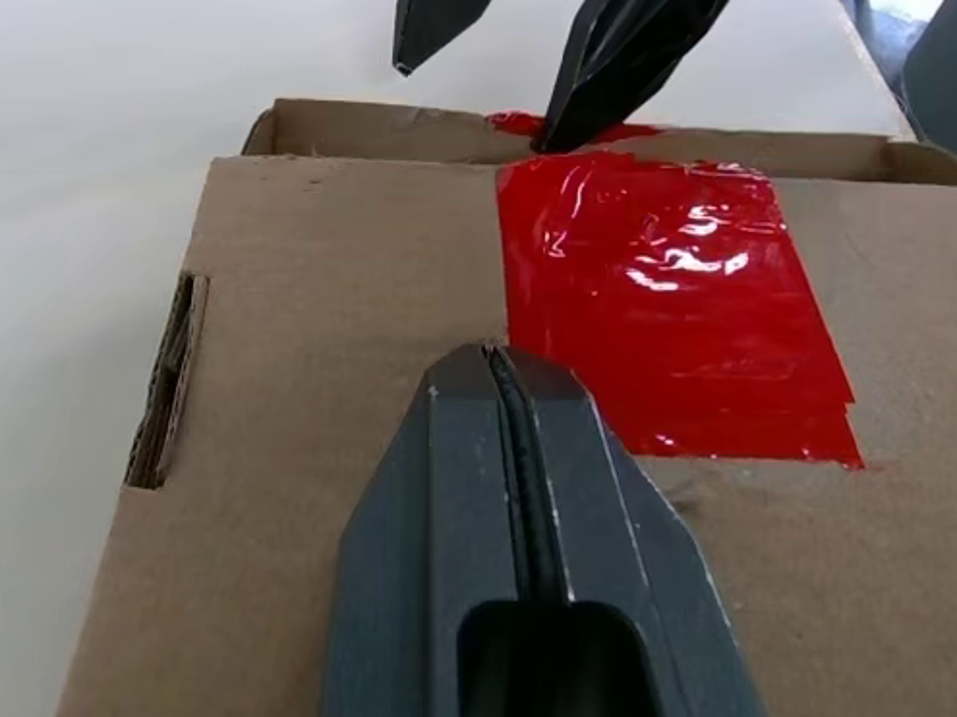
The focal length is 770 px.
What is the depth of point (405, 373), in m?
0.103
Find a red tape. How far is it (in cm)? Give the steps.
Pixel: (656, 275)
Edge pixels: (508, 296), (820, 315)
Span in the image = sqrt((820 - 508)^2 + (315 - 296)^2) = 313 px
Actual span ≈ 4.7 cm
Depth = focal length * actual span / span in the image = 770 * 4.7 / 313 = 11.6 cm
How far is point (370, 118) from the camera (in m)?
0.160
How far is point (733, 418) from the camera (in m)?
0.100
